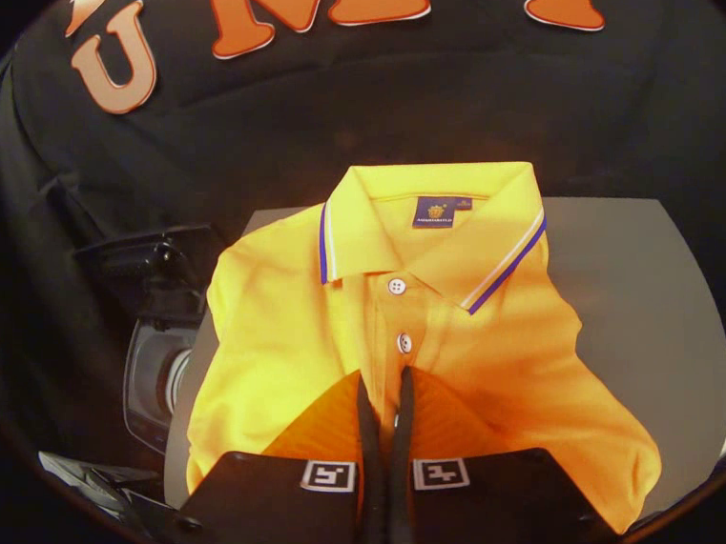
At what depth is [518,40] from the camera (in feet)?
1.10

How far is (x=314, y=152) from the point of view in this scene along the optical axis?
619 mm

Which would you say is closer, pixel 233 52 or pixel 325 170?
pixel 233 52

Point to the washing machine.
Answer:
(154, 378)

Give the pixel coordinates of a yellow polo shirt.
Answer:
(503, 378)

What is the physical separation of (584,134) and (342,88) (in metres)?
0.52

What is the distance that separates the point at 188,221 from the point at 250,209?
0.892 ft

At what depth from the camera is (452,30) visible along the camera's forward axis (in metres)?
0.34

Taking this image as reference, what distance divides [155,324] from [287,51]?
2.093 ft

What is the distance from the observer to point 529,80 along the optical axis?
15.94 inches

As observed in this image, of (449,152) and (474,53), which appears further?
(449,152)

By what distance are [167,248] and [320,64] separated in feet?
1.39

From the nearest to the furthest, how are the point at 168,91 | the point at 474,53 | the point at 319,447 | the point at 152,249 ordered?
the point at 319,447
the point at 152,249
the point at 474,53
the point at 168,91

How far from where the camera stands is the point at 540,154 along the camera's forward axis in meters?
0.55

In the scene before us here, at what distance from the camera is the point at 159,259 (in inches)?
13.21

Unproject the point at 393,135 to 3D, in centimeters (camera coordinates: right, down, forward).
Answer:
(5.7, -30.9, 56.2)

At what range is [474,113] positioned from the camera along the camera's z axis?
0.49 m

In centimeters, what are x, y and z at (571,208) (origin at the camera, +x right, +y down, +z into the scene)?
(20.2, -7.0, 24.9)

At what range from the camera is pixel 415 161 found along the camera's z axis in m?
0.62
